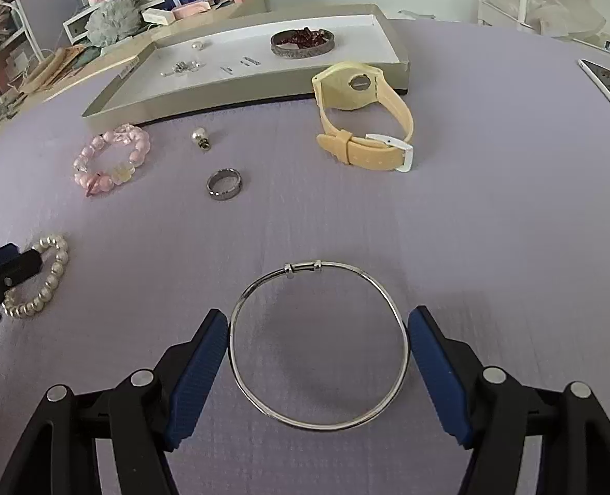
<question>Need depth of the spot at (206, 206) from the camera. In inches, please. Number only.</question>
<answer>7.0</answer>
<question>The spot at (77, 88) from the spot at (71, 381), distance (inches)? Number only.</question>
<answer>18.7</answer>
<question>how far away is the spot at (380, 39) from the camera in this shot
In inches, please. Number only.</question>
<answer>10.8</answer>
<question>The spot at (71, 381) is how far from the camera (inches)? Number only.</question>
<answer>5.0</answer>
